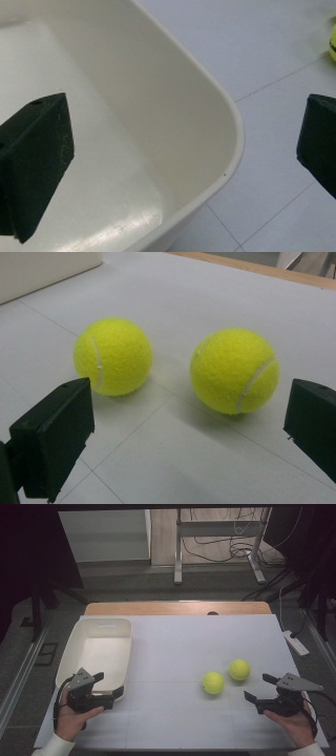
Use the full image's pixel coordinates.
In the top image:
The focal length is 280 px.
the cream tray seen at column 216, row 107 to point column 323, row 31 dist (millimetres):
327
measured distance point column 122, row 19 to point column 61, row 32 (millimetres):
113
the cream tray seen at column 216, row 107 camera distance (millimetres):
118
